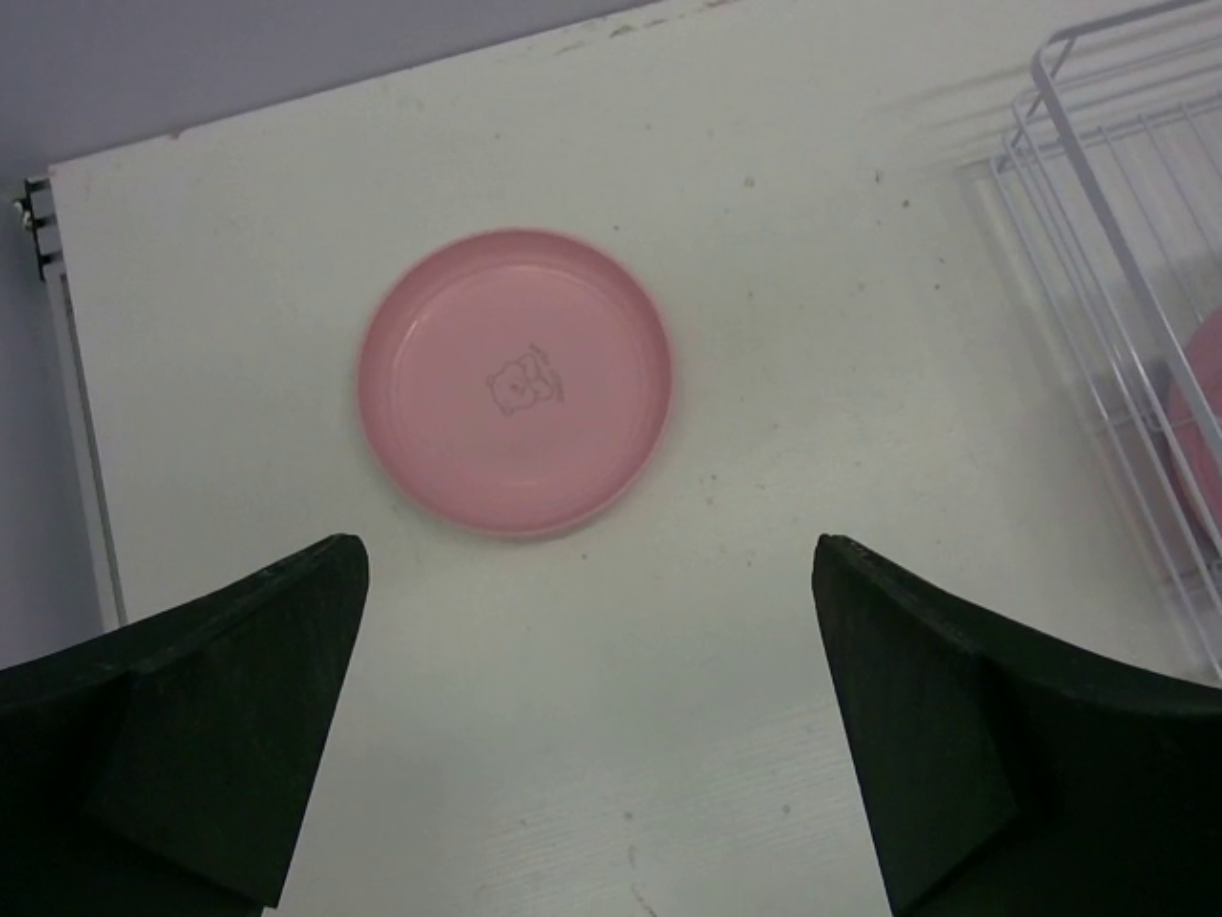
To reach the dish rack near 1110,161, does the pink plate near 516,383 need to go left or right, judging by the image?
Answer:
right
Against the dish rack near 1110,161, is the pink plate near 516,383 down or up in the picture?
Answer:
down
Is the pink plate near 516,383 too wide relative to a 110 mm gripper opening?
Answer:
yes
